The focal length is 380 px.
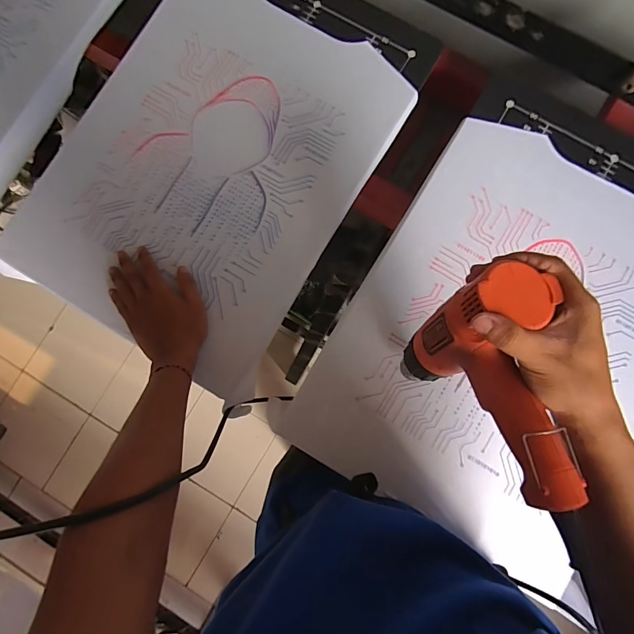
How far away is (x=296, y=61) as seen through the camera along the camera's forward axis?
22.64 inches

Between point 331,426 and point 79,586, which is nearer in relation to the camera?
point 79,586

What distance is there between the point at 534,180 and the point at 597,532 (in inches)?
17.38

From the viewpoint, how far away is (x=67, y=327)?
4.752 feet

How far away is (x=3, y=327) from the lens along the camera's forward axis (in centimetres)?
143.6

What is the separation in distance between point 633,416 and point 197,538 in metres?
1.328

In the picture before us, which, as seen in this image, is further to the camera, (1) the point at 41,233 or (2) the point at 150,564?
(1) the point at 41,233

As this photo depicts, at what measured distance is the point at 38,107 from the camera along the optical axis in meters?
0.568

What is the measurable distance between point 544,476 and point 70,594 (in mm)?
338

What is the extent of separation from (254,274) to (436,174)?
28.9 centimetres

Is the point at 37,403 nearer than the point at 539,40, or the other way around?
the point at 539,40

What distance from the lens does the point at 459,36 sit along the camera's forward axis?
60.1 cm

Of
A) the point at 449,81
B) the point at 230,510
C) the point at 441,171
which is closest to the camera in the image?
the point at 441,171

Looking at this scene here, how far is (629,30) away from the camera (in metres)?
0.626

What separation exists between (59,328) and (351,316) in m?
1.417

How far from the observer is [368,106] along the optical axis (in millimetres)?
567

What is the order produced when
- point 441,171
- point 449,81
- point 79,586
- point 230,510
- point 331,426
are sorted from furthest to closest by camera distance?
point 230,510 > point 449,81 > point 441,171 > point 331,426 > point 79,586

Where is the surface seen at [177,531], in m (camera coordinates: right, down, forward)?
(-0.493, 0.752, 1.280)

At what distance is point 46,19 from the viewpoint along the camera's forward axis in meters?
0.580

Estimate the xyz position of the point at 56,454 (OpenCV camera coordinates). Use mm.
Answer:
(-1008, 533, 1397)

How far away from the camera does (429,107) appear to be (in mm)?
654

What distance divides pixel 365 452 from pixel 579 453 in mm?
247

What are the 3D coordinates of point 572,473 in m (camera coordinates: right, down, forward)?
(0.180, 0.113, 0.280)
